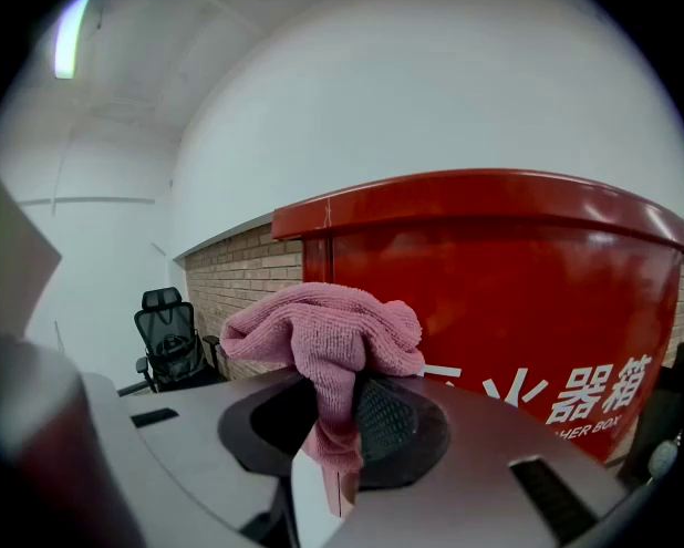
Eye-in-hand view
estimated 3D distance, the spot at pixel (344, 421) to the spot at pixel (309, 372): 0.05 metres.
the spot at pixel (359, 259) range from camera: 0.09 metres.
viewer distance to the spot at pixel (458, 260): 0.07 metres.
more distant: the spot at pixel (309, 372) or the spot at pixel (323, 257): The spot at pixel (323, 257).
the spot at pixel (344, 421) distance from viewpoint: 0.08 metres.
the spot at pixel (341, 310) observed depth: 0.08 metres.
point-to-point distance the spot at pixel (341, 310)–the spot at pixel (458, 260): 0.06 metres.
